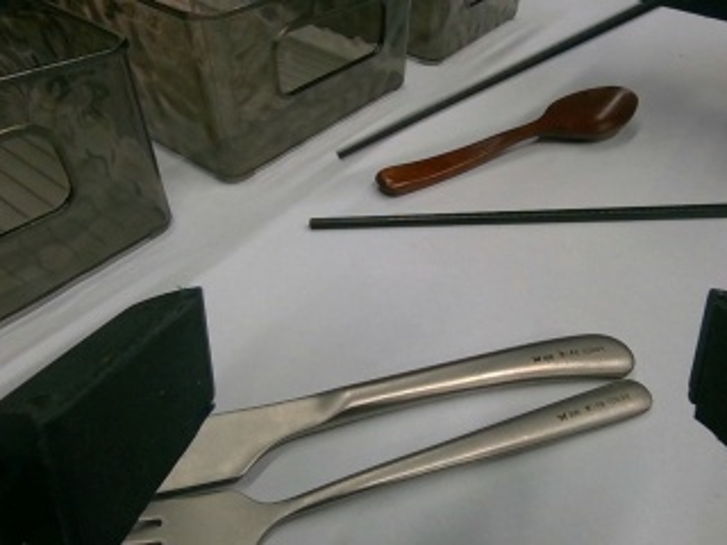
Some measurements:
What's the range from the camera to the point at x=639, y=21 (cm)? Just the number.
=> 43.1
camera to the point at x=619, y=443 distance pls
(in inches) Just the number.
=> 6.2
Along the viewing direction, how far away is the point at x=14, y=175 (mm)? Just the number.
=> 241
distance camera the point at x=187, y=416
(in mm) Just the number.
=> 82
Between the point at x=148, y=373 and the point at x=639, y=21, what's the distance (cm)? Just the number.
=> 52.0
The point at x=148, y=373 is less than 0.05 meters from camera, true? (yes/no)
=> No
